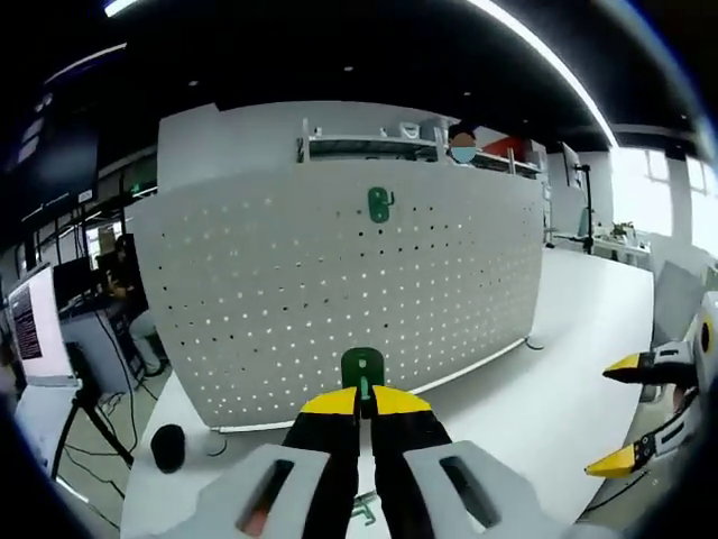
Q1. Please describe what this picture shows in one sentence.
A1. A gripper with yellow-tipped fingers is positioned at a green piece in front of a light-coloured perforated board on a white table, in an indoor workspace, with a second gripper visible at the right.

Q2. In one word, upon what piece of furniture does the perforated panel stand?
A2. Table

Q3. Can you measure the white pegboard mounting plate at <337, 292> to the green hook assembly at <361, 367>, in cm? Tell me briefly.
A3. My estimate is 16.9 cm.

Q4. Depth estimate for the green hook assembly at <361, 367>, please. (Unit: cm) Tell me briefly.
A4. 12.9 cm or so.

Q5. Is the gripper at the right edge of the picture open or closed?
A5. It is open.

